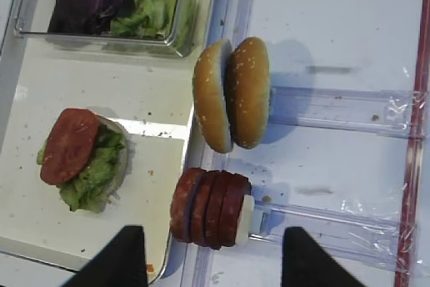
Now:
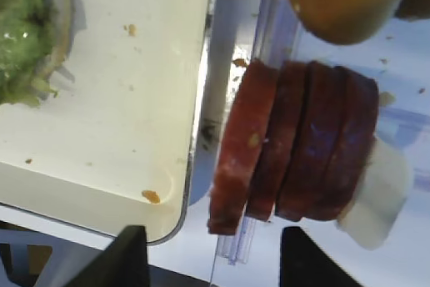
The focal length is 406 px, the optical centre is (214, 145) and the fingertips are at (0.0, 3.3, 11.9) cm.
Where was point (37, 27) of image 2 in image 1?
[110, 165]
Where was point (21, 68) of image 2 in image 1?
[99, 183]
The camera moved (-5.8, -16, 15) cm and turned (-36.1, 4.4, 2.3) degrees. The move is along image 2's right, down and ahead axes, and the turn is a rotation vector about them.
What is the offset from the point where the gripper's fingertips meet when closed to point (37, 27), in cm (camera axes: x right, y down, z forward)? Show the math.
Match in image 1: (110, 165)
Lens distortion: small
With the camera's turn undone = (110, 165) rotated by (36.1, -4.4, -2.3) degrees = (46, -118)
Shift in y = -118 - 27 = -145 px
Pixels from centre = -118 - 145 = -263 px
Depth = (focal length * move down - pixels from centre * move ahead) / shift = (406 * (-16) - (-263) * 15) / (-145) = (-6496 - (-3945)) / (-145) = -2551 / (-145) = 17.6 cm
Right of the camera = (x - centre x) * depth / focal length = (37 - 214) * 17.6 / 406 = -7.7 cm
Down from the camera = (y - centre y) * depth / focal length = (27 - 145) * 17.6 / 406 = -5.1 cm
From the fingertips = (right, down, depth) - fingertips = (-7.7, -5.1, 17.6) - (0.0, 3.3, 11.9) = (-7.7, -8.4, 5.7) cm
Between the fingers? no
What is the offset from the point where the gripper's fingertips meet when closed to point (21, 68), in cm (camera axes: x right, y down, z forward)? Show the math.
Match in image 1: (99, 183)
Lens distortion: small
With the camera's turn undone = (99, 183) rotated by (36.1, -4.4, -2.3) degrees = (38, -93)
Shift in y = -93 - 68 = -161 px
Pixels from centre = -93 - 145 = -238 px
Depth = (focal length * move down - pixels from centre * move ahead) / shift = (406 * (-16) - (-238) * 15) / (-161) = (-6496 - (-3570)) / (-161) = -2926 / (-161) = 18.2 cm
Right of the camera = (x - centre x) * depth / focal length = (21 - 214) * 18.2 / 406 = -8.7 cm
Down from the camera = (y - centre y) * depth / focal length = (68 - 145) * 18.2 / 406 = -3.5 cm
From the fingertips = (right, down, depth) - fingertips = (-8.7, -3.5, 18.2) - (0.0, 3.3, 11.9) = (-8.7, -6.8, 6.3) cm
Between the fingers? no
